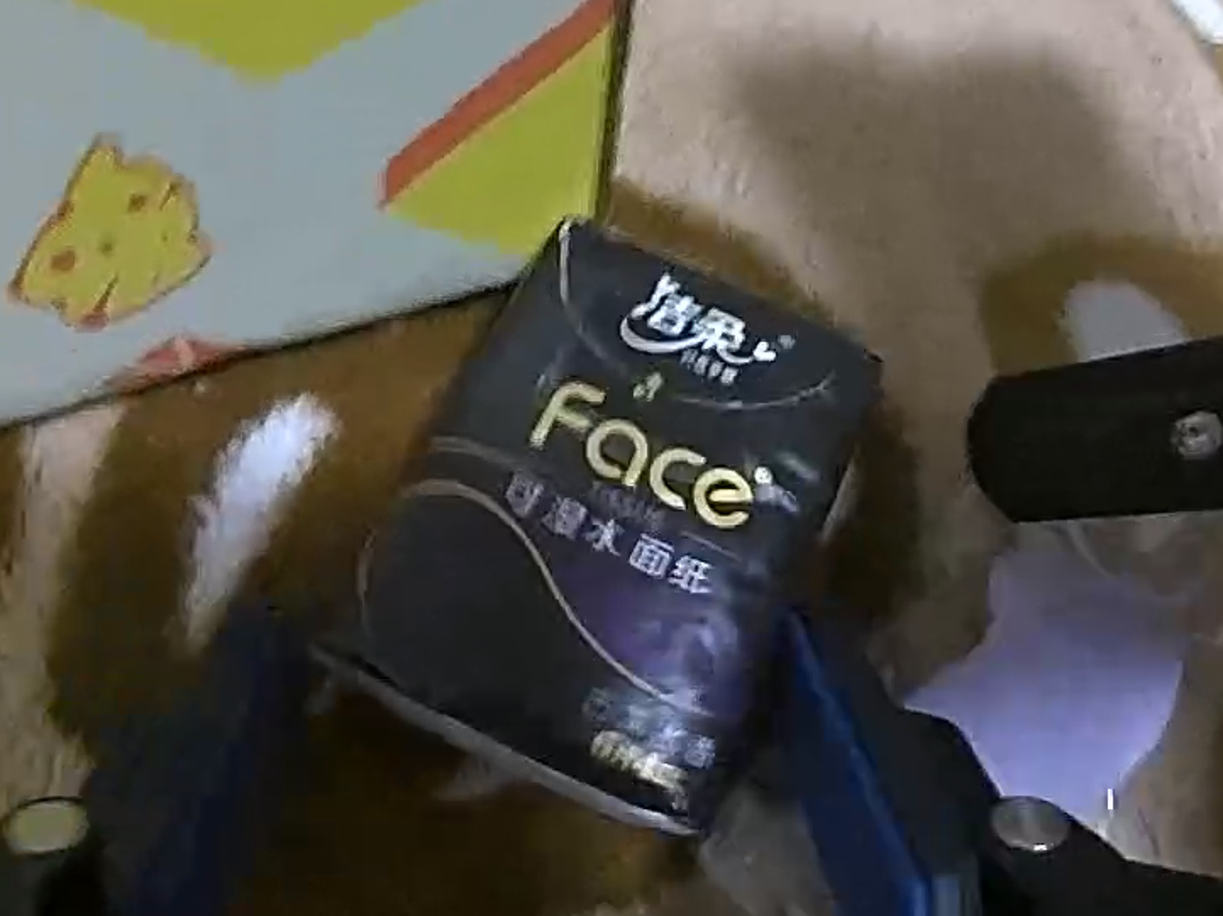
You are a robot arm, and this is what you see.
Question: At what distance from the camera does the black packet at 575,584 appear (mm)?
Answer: The black packet at 575,584 sits about 114 mm away.

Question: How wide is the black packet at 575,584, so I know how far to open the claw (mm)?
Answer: Somewhere near 46 mm.

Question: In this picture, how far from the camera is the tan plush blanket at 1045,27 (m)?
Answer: The tan plush blanket at 1045,27 sits about 0.204 m away.

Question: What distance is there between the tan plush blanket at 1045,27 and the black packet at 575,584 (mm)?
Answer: My estimate is 172 mm.

